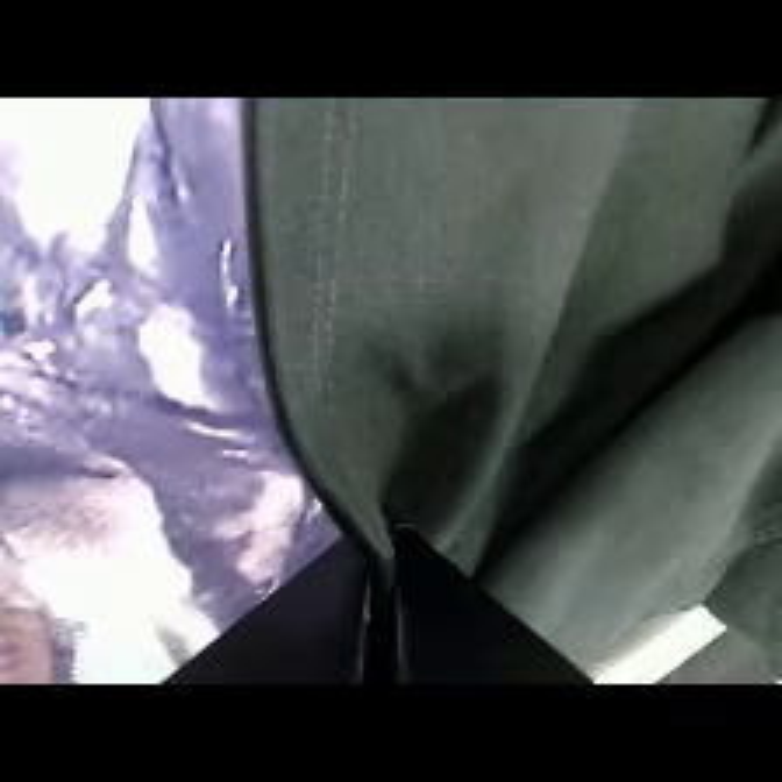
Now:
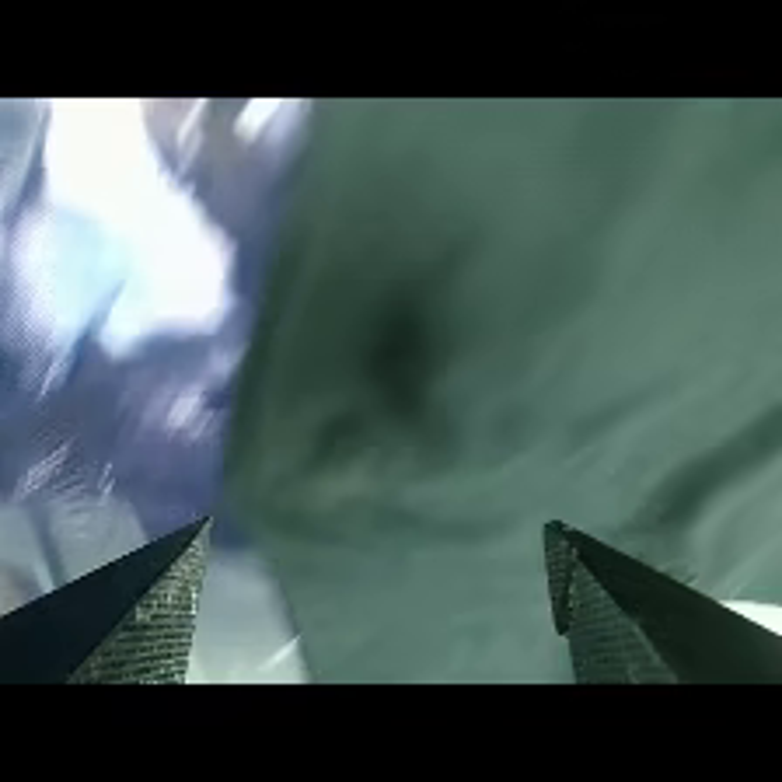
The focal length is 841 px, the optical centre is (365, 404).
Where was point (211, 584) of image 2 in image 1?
out of view
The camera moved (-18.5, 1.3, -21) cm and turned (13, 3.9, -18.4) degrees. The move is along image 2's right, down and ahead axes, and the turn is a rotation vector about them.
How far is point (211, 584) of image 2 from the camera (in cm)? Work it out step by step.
Same point in image 1: out of view, so can't triangulate
Depth ~ 27.6 cm
